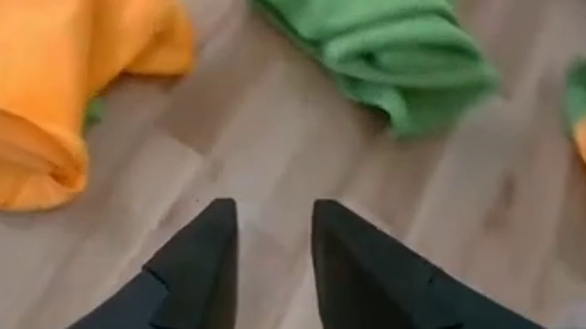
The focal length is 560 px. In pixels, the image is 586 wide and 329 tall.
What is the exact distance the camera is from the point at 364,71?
36.8cm

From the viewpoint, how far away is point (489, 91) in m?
0.397

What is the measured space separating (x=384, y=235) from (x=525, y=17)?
0.452m

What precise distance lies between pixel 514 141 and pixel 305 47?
0.550 feet

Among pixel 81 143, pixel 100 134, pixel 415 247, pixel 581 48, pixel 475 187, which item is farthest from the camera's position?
pixel 581 48

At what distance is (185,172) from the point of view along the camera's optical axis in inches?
13.16

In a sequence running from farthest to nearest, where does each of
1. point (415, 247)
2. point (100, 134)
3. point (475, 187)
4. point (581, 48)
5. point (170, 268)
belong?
1. point (581, 48)
2. point (475, 187)
3. point (415, 247)
4. point (100, 134)
5. point (170, 268)

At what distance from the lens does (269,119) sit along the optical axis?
36.7 cm

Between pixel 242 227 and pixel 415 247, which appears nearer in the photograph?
pixel 242 227

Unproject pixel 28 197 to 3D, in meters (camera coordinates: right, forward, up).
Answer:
(-0.144, 0.288, -0.018)

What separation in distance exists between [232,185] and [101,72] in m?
0.103

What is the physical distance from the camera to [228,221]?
0.092 meters

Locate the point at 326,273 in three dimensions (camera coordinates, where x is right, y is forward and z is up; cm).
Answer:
(0.5, 9.5, -1.8)

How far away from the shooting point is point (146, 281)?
7.0 centimetres

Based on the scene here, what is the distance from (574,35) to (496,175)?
6.91 inches

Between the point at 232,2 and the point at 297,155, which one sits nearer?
the point at 297,155

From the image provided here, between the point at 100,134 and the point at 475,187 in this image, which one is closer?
the point at 100,134

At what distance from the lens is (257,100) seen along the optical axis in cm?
37.0

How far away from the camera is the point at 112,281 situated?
296mm

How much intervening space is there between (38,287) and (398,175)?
23.2 centimetres

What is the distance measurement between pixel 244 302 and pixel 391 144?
0.150 metres

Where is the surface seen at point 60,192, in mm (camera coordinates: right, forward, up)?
(-125, 288, -15)

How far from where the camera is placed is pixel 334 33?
0.367 m
